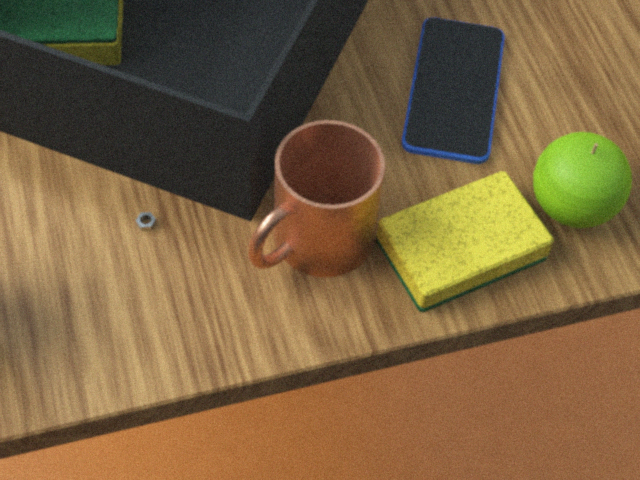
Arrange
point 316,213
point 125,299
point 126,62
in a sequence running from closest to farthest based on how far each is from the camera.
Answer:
point 316,213
point 125,299
point 126,62

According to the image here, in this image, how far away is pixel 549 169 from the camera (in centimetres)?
83.1

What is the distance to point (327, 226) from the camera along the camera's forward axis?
0.778 metres

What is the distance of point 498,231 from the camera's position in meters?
0.830

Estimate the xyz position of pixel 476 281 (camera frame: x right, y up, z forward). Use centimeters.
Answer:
(11.3, -3.0, 82.0)

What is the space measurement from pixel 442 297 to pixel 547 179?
11.8cm

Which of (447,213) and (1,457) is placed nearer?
(1,457)

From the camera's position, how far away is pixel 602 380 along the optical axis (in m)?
1.855

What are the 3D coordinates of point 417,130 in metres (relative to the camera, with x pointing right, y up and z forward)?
(0.078, 0.087, 0.904)

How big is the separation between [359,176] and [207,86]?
17.0cm

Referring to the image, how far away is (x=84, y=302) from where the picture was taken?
2.675 ft

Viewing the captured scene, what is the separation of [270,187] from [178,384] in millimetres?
179

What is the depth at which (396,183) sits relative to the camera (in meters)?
0.884

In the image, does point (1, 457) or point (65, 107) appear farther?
point (65, 107)

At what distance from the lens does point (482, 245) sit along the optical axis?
82.3cm

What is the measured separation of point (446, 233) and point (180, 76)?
0.869 feet

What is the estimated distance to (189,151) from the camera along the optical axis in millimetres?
815
